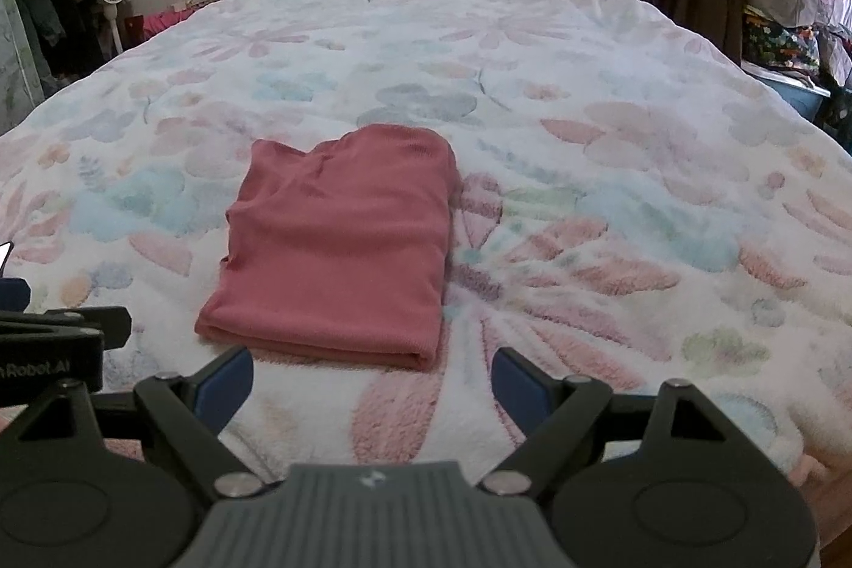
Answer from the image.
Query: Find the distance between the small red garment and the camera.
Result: 35cm
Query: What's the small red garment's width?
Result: 19cm
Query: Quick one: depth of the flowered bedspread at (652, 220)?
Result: 39cm
